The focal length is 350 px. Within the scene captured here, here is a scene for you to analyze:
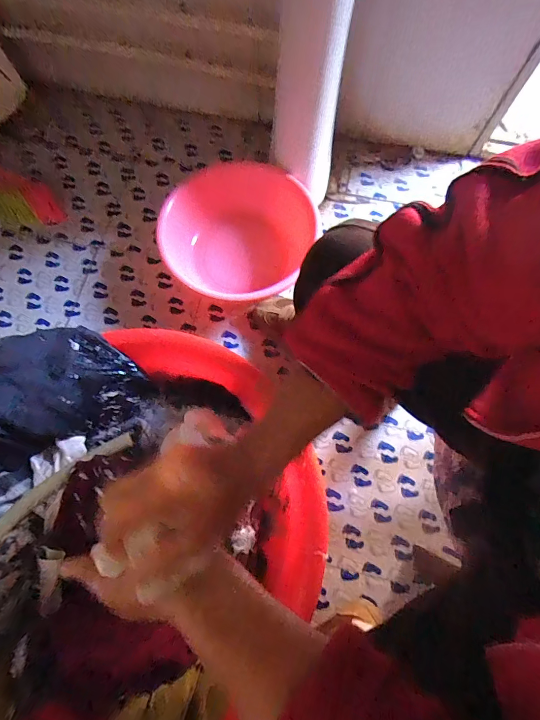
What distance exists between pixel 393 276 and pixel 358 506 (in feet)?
2.021

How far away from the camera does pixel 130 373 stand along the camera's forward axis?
66.4 centimetres

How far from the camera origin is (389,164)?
3.360 feet

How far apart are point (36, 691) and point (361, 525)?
0.593m

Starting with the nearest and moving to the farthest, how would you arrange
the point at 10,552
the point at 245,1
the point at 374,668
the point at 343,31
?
the point at 374,668 → the point at 10,552 → the point at 343,31 → the point at 245,1

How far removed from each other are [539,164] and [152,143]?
1127mm

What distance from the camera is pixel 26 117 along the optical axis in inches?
41.88

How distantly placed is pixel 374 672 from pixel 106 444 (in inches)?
21.74

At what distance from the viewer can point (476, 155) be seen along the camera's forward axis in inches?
40.62

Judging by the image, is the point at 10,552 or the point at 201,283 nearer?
the point at 10,552

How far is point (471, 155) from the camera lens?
1.025 meters

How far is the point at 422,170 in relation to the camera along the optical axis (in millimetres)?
1013

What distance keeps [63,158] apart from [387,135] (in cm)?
97.1

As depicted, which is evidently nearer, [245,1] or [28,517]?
[28,517]

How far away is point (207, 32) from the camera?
35.63 inches

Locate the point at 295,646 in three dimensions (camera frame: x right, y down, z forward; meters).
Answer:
(0.017, 0.195, 0.236)

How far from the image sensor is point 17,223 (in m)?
0.974

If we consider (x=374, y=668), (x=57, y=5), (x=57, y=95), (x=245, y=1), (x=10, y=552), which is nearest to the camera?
(x=374, y=668)

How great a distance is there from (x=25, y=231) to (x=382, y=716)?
1.221 meters

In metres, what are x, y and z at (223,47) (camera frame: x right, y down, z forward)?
(-0.124, -0.836, 0.930)

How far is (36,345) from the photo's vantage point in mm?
603

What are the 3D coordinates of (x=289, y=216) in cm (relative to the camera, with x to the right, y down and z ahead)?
(5.0, -36.9, 88.9)

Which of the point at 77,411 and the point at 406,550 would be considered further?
the point at 406,550
